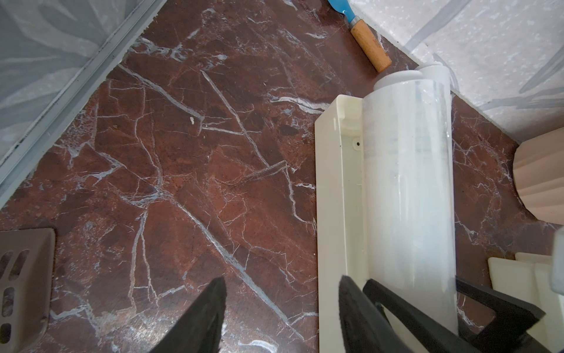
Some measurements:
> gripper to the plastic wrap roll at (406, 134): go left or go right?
Right.
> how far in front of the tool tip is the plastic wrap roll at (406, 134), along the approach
Approx. 0.091 meters.
